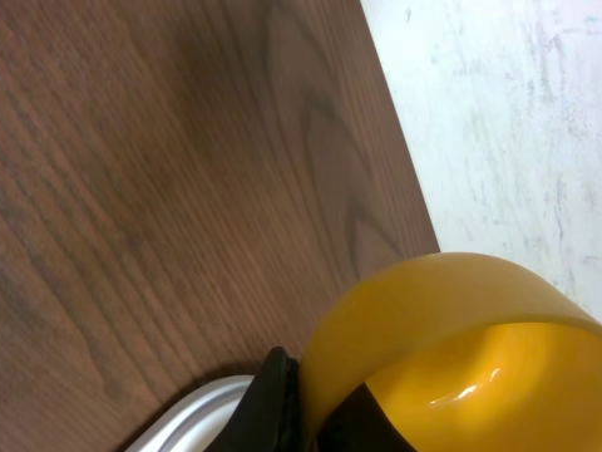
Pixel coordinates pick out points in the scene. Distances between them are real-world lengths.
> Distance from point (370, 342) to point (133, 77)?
0.235 meters
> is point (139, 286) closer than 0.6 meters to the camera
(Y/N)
Y
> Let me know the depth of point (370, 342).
0.074 meters
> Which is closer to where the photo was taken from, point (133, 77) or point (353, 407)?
Point (353, 407)
